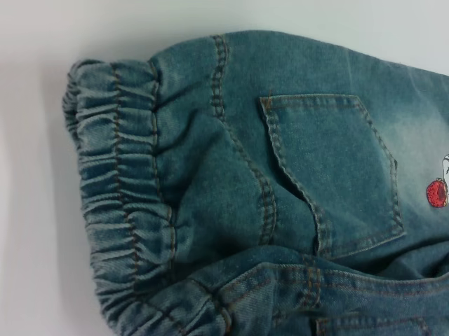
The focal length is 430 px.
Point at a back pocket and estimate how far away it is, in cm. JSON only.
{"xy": [335, 160], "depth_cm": 29.7}
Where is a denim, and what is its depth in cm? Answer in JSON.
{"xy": [259, 166], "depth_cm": 24.8}
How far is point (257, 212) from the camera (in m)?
0.221
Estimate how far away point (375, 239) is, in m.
0.289
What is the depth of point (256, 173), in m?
0.229
